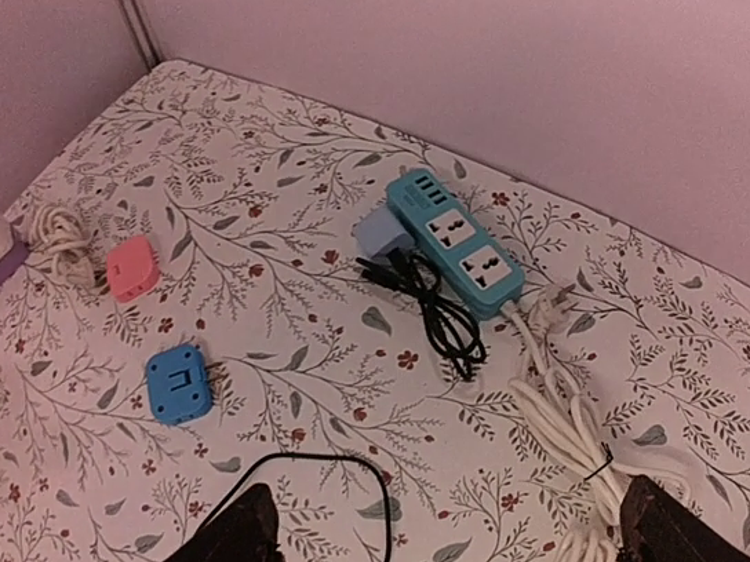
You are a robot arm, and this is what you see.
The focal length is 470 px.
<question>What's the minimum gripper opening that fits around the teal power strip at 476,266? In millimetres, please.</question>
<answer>roughly 55 millimetres</answer>
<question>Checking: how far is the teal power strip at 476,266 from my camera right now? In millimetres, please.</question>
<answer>roughly 400 millimetres</answer>
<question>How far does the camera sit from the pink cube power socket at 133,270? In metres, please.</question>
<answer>roughly 0.41 metres</answer>
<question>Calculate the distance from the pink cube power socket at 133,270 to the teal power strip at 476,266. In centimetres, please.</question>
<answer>roughly 34 centimetres</answer>
